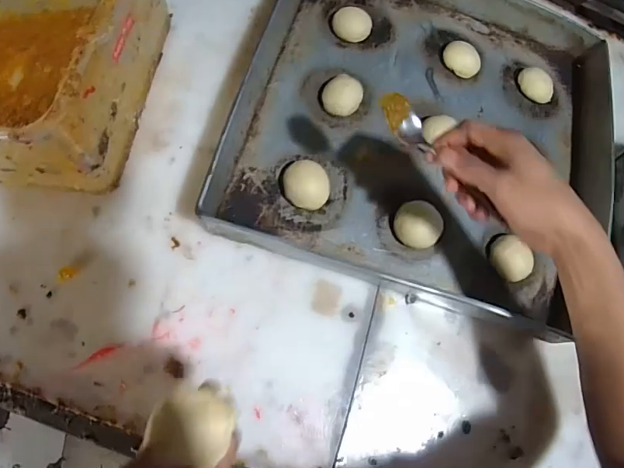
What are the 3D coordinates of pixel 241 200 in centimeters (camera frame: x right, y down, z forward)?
(-7.3, -3.5, 49.3)

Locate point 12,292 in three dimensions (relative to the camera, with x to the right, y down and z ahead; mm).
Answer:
(-334, 57, 456)

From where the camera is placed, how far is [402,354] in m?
0.475

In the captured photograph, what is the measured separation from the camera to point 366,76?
0.549 metres

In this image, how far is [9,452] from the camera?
1.166 metres

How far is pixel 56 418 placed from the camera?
442mm

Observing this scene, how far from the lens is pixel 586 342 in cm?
32.2

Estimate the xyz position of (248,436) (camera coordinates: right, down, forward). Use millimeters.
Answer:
(-61, 201, 440)

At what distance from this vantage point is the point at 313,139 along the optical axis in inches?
20.47

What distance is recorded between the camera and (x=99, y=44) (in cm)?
33.8

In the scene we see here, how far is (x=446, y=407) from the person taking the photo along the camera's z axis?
464 millimetres

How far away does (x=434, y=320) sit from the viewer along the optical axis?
487 millimetres

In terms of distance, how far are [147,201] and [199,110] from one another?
0.121 metres
